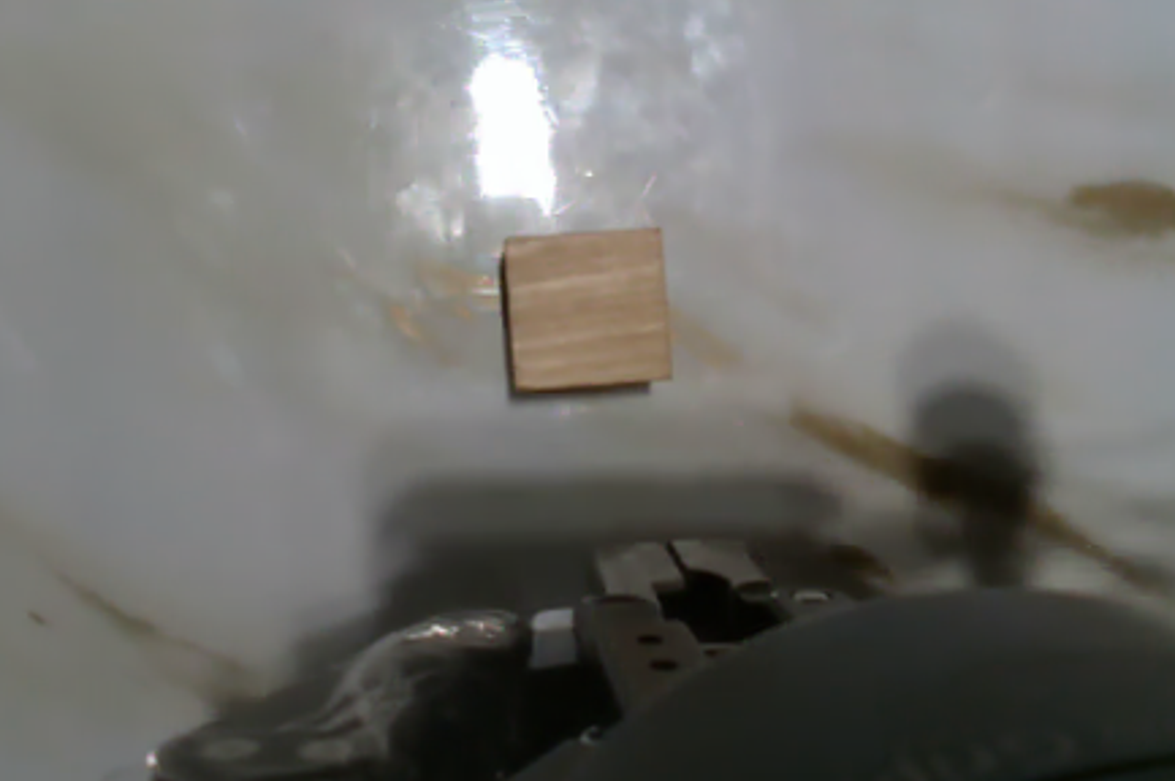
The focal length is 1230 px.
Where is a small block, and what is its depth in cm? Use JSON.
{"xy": [587, 294], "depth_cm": 23.3}
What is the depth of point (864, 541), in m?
0.260
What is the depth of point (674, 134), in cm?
26.2
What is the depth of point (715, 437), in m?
0.261
